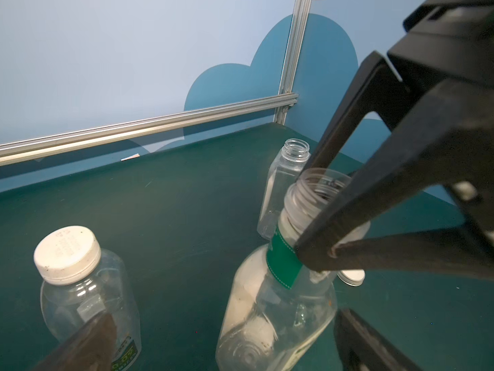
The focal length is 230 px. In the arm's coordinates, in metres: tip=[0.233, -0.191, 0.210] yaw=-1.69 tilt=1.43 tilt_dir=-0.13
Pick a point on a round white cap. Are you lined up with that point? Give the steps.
Round white cap: pixel (68, 250)
Where the gripper would land if lowered straight down: below the picture
Error right in the picture ≈ -0.102 m
Error up in the picture ≈ 0.052 m
Picture right, in the arm's axes = (cos(yaw), sin(yaw)) = (cos(-1.69), sin(-1.69)) = (-0.119, -0.993)
Picture up, in the arm's axes = (-sin(yaw), cos(yaw)) = (0.993, -0.119)
Move = error right * picture right + error up * picture up = -0.102 * (-0.119, -0.993) + 0.052 * (0.993, -0.119) = (0.064, 0.095) m
Goal = tip + move = (0.233, -0.191) + (0.064, 0.095) = (0.297, -0.096) m
Length of the move = sqrt(0.064^2 + 0.095^2) = 0.115 m
Lined up (within 0.02 m)? 0.115 >= 0.02, so no
